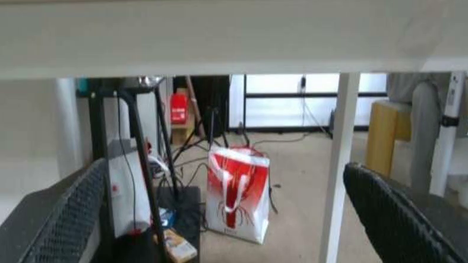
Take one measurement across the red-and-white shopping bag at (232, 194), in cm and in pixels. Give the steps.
Physical size ≈ 29.0 cm
Edge pixels: (206, 193), (268, 196)
Size in the image = √((268 - 206)² + (196 - 193)²) = 62 px
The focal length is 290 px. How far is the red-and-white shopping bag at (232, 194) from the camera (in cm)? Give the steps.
Depth = focal length × physical size / size in the image = 290 × 29.0 / 62 = 135.6 cm
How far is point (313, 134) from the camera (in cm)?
288.8
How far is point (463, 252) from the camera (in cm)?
7.1
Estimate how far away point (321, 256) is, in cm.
84.5
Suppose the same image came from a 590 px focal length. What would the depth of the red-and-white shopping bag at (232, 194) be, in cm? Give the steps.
Depth = focal length × physical size / size in the image = 590 × 29.0 / 62 = 276.0 cm
